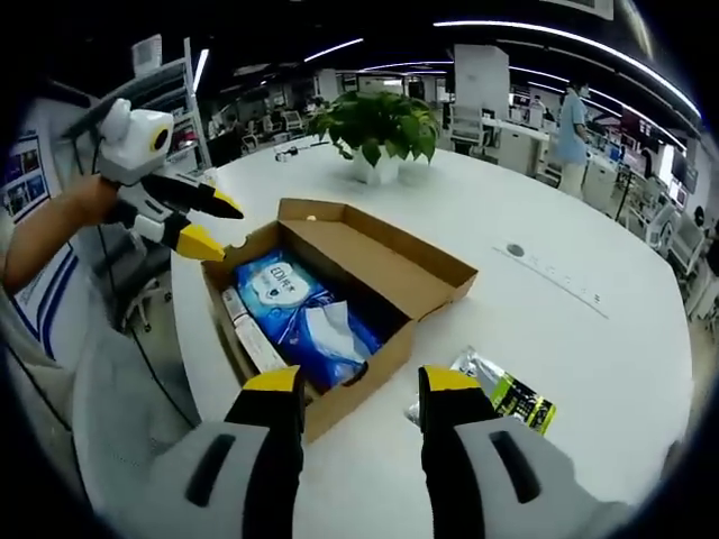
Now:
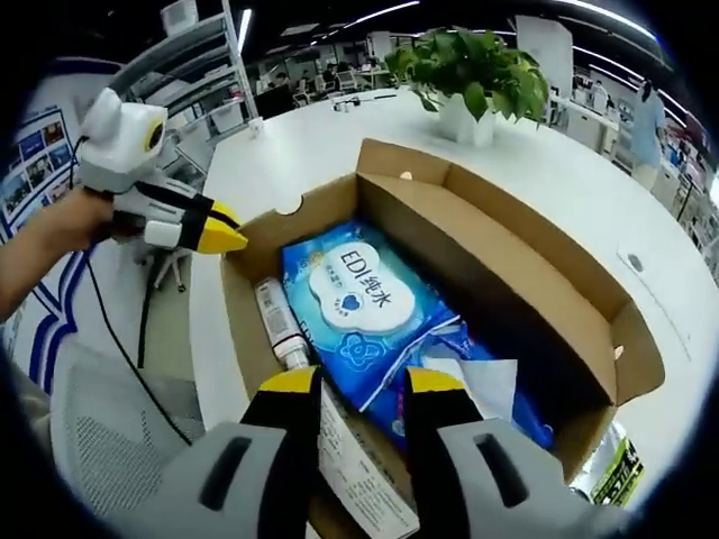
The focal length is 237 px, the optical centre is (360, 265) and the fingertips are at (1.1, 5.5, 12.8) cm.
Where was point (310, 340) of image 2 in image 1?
[252, 314]
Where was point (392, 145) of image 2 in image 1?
[301, 200]
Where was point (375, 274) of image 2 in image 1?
[288, 277]
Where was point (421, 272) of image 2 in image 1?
[315, 274]
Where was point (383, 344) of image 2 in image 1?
[291, 311]
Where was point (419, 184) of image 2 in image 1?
[320, 223]
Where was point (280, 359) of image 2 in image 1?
[236, 327]
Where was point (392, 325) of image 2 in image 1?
[295, 300]
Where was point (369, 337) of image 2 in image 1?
[284, 308]
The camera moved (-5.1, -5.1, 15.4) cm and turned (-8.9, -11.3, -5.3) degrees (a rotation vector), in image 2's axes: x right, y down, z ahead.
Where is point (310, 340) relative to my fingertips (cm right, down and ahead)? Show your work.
Same point in image 1: (252, 314)
Lens distortion: small
Corrected for the turn = (252, 314) rotated by (8.9, 11.3, 5.3) degrees = (304, 267)
Disparity in y = 267 - 340 = -73 px
Pixels from centre = 267 - 265 = 2 px
Depth = (focal length · move down - pixels from centre · move ahead) / disparity = (237 · (-5.1) - 2 · 15.4) / (-73) = (-1208.7 - 30.8) / (-73) = -1239.5 / (-73) = 17.0 cm
Right of the camera ≈ -3.8 cm
Down from the camera ≈ 5.7 cm
Offset = (right, down, depth) - fingertips = (-3.8, 5.7, 17.0) - (1.1, 5.5, 12.8) = (-4.9, 0.2, 4.2) cm
Would the fingertips close on that exact spot? no
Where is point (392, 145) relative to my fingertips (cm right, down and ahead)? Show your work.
Same point in image 1: (301, 200)
Lens distortion: too large to triangulate
Estimated depth ≈ 23.6 cm
Right of the camera ≈ 3.5 cm
Down from the camera ≈ -13.2 cm
Offset = (right, down, depth) - fingertips = (3.5, -13.2, 23.6) - (1.1, 5.5, 12.8) = (2.4, -18.7, 10.8) cm
Would the fingertips close on that exact spot? no
